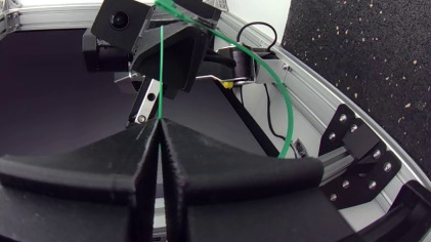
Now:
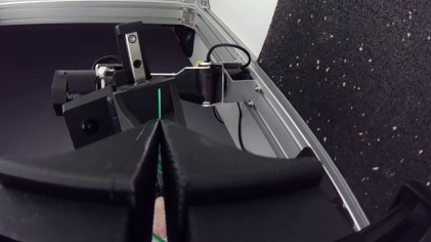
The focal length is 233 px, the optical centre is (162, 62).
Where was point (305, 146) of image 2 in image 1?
[339, 104]
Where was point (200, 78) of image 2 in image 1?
[233, 56]
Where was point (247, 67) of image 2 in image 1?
[273, 48]
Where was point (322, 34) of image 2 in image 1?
[337, 3]
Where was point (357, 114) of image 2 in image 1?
[380, 61]
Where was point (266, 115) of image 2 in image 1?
[296, 87]
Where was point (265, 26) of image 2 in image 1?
[284, 12]
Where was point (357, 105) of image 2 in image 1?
[379, 53]
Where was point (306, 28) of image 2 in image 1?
[322, 2]
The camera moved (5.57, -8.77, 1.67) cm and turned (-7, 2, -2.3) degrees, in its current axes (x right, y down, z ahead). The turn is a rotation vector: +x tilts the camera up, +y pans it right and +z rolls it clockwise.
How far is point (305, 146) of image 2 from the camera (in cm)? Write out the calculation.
Same point in image 1: (339, 104)
Lens distortion: too large to triangulate
Depth ≈ 29.8 cm
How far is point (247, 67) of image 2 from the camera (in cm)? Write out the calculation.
Same point in image 1: (273, 48)
Lens distortion: too large to triangulate
Depth ≈ 46.8 cm
